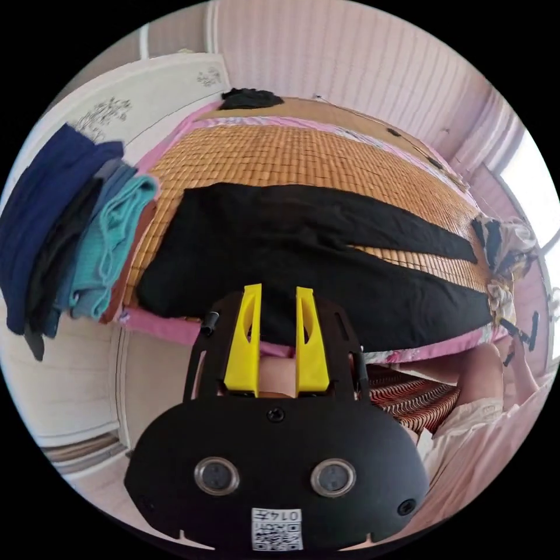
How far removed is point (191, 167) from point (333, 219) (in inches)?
18.18

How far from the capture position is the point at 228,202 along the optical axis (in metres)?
0.319

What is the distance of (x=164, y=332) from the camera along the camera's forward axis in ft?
0.846

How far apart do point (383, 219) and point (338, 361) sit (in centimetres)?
42.0

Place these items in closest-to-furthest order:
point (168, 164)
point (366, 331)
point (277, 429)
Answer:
1. point (277, 429)
2. point (366, 331)
3. point (168, 164)

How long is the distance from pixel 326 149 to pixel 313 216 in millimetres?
397

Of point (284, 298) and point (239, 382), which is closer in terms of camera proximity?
point (239, 382)

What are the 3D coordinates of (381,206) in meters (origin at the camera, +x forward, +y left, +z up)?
(0.372, -0.270, 0.221)

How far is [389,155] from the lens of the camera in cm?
54.9

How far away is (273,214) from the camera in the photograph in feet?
1.037

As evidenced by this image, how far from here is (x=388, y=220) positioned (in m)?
0.354

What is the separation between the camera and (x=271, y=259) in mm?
286

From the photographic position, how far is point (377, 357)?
27.2 centimetres

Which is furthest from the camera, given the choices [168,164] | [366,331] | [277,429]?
[168,164]

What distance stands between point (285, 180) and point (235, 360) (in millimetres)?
443

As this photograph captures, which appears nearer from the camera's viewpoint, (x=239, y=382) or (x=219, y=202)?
(x=239, y=382)

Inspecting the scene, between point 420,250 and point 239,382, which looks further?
point 420,250

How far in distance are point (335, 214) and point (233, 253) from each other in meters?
0.234

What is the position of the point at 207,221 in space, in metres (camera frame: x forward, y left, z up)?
(0.306, 0.158, 0.136)

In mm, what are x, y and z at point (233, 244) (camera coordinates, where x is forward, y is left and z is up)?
(291, 92, 80)

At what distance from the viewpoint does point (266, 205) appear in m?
0.323

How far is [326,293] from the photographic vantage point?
0.906 feet

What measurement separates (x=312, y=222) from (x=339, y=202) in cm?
11.3
